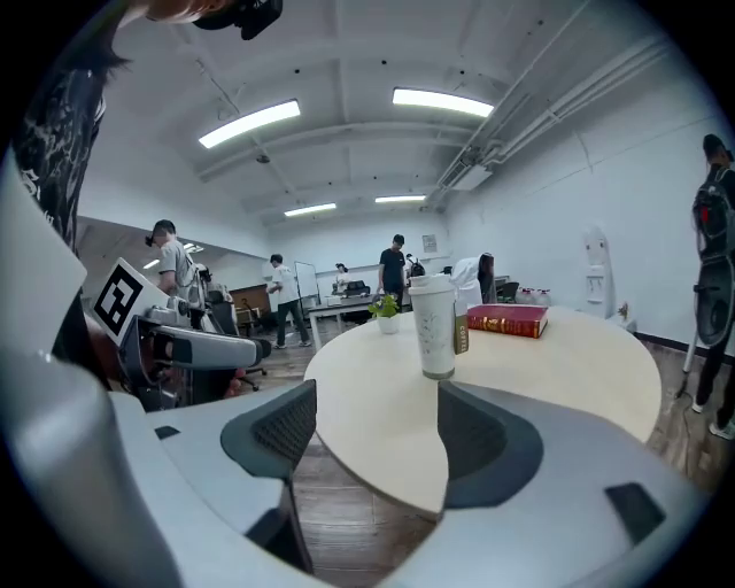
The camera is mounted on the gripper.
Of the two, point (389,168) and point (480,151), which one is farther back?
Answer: It's point (389,168).
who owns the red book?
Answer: Can't tell from the photo.
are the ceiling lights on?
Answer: Yes, they're lit.
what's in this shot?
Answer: A fisheye view past gripper jaws of a round table with a tall white cup, a small potted plant and a thick red book, with several people standing around a white-walled workshop.
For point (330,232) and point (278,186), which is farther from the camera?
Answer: I think point (330,232).
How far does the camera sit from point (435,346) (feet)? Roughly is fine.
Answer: It's about 1 foot away.
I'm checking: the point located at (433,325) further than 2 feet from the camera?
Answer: no
